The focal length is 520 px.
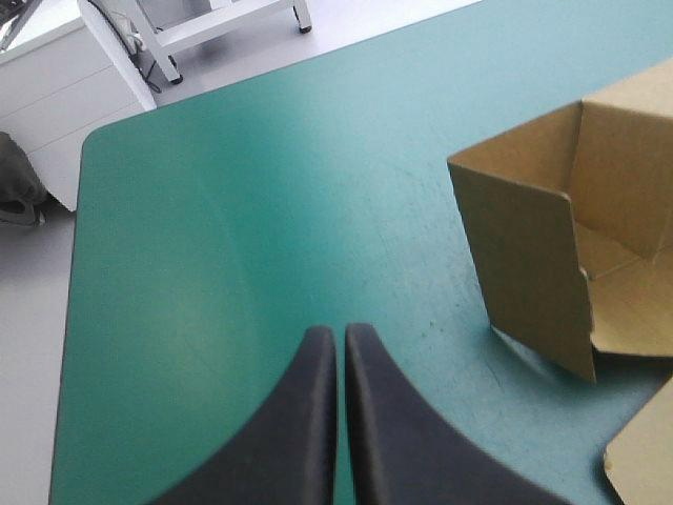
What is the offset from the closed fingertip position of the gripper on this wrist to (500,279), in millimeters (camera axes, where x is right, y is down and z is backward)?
(133, 11, -299)

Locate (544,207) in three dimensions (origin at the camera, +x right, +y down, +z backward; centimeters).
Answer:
(13.2, -1.2, -32.5)

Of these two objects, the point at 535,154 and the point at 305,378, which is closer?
the point at 305,378

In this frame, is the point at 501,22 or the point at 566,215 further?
the point at 501,22

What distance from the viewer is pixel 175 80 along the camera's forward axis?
210.9 cm

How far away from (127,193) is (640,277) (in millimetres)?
578

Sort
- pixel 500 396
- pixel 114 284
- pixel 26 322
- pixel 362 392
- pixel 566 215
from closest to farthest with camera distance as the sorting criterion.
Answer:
1. pixel 362 392
2. pixel 566 215
3. pixel 500 396
4. pixel 114 284
5. pixel 26 322

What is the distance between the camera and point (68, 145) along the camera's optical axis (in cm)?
159.7

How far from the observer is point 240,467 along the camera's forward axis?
0.217 ft

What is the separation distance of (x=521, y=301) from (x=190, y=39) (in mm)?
1998

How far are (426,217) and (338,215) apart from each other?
97 millimetres

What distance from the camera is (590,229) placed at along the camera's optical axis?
503mm

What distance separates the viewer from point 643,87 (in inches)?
17.06

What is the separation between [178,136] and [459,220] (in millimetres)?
396

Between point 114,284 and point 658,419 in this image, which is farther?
point 114,284

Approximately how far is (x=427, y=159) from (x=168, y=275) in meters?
0.319

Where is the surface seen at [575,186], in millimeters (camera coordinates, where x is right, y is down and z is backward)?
(228, -37, -491)

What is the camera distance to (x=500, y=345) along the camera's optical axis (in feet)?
1.514

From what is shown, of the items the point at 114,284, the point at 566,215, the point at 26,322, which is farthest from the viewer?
the point at 26,322

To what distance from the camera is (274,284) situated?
0.544 m

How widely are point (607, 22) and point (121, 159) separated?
2.128 feet

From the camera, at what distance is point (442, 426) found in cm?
7.7

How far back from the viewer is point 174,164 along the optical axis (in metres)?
0.677

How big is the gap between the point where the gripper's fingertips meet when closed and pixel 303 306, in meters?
0.408

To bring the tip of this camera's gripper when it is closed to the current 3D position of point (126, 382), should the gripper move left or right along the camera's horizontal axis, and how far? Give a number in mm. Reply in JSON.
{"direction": "left", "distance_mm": 206}

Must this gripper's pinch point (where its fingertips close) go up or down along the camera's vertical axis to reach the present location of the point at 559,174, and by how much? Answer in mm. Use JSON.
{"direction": "up", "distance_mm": 79}

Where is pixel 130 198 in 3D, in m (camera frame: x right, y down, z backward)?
(-0.255, -0.036, -0.661)
